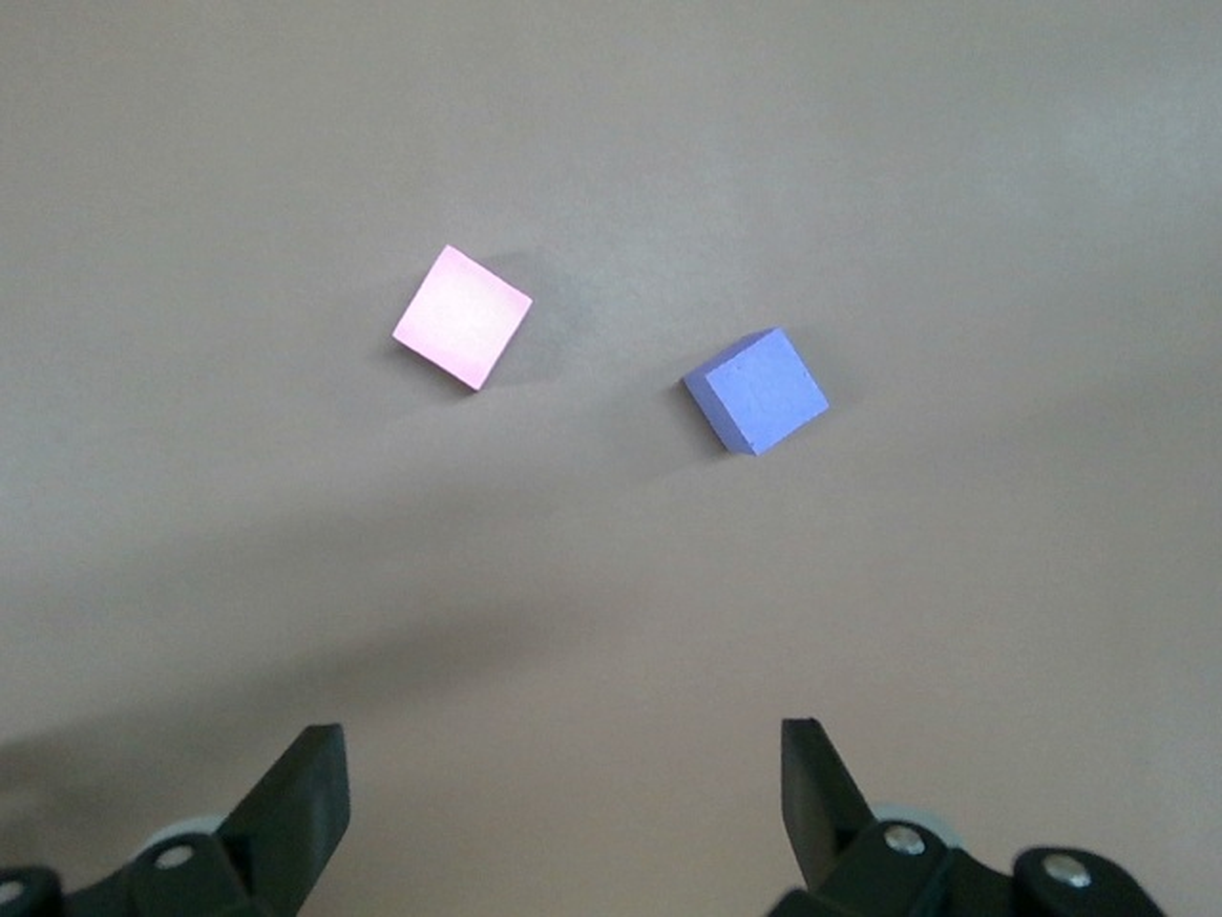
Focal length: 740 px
In this picture, how far from the camera is the purple cube located at (757, 392)? I need it in centimeters. Answer in JSON.
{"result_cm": 46.2}
Let's figure out how wide the pink block located at (464, 314) is. I need it in centimeters. Answer in JSON.
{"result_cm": 5.9}
